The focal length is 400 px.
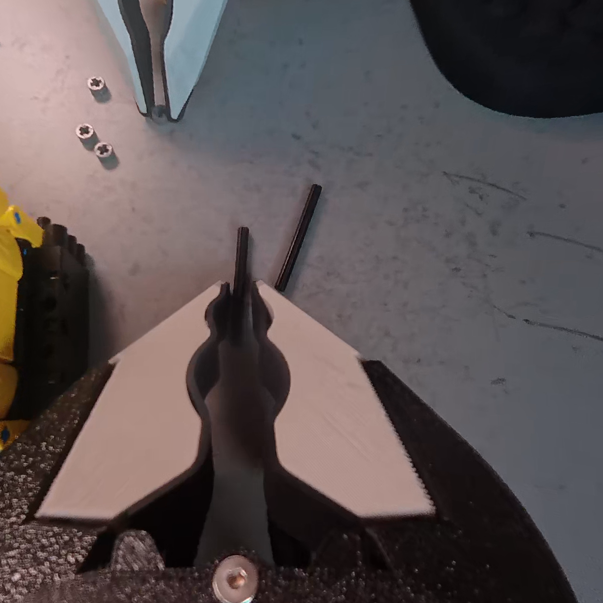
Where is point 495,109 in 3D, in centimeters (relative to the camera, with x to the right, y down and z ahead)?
(8.1, -8.1, 19.3)

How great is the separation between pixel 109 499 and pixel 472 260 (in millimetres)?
156

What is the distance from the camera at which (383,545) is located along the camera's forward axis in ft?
0.197

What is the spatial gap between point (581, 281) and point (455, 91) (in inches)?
3.82

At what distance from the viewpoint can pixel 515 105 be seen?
18.9 cm

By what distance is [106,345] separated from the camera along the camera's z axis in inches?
5.51

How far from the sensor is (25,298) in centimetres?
11.6

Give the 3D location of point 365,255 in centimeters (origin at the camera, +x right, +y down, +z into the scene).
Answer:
(2.3, -1.7, 16.6)

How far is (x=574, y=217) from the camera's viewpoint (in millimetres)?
183

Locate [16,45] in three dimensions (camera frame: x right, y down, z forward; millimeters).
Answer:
(-129, -114, 170)

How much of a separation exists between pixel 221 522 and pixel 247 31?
0.682ft

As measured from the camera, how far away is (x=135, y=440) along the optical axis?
0.231 ft

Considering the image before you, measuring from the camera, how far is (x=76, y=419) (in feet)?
0.240

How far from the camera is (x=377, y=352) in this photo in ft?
0.509

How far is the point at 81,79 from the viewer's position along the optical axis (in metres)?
0.170
